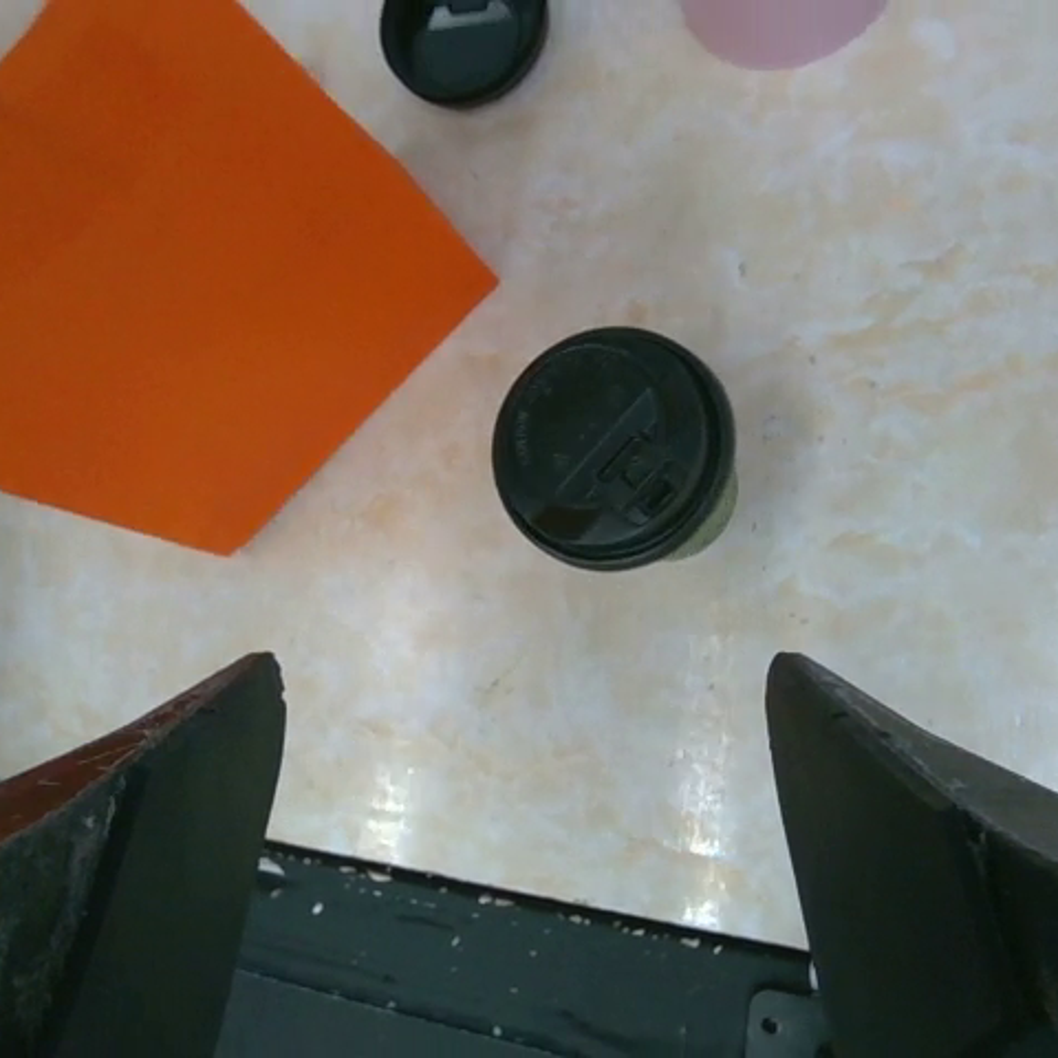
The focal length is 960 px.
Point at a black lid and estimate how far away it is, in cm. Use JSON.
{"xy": [616, 435], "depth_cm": 33.8}
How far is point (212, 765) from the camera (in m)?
0.113
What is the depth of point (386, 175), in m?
0.393
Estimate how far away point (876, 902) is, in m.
0.101
